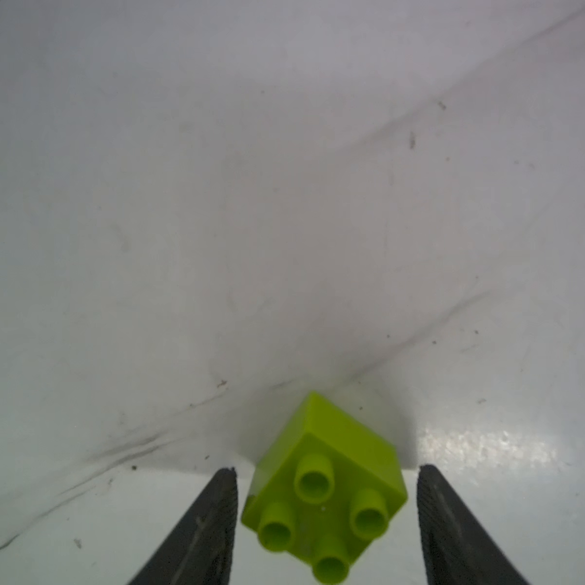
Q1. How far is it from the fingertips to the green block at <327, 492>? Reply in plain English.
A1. Straight-line range from the fingertips to the green block at <327, 492>: 2.9 centimeters.

